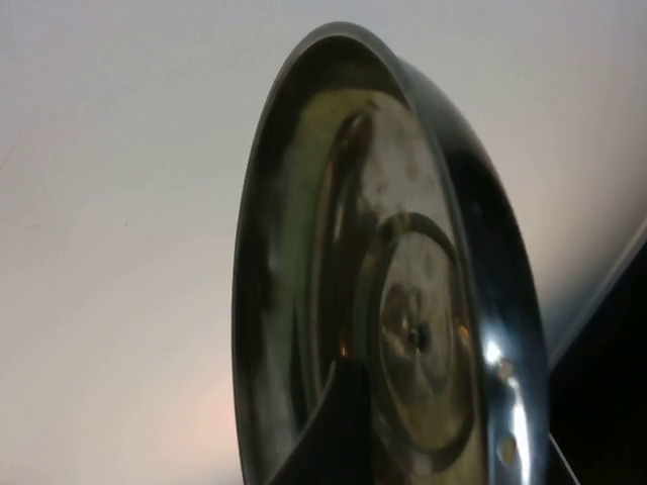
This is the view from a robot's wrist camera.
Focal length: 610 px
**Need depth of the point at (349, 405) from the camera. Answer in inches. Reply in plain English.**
The point at (349, 405) sits about 3.6in away.

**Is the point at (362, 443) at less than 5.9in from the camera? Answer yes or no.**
yes

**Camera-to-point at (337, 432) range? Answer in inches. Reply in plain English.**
Approximately 3.3in.

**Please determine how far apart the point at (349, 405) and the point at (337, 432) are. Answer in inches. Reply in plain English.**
approx 0.3in

